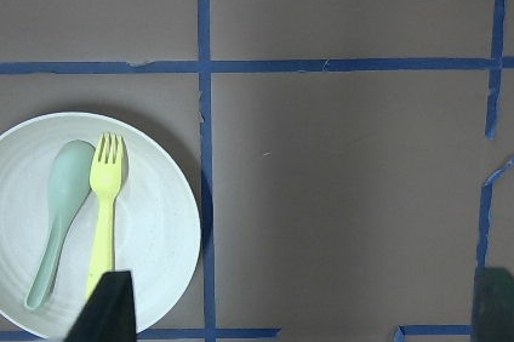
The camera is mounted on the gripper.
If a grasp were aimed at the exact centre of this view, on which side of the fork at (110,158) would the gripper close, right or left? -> Right.
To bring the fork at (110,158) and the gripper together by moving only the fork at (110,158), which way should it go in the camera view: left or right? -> Right.
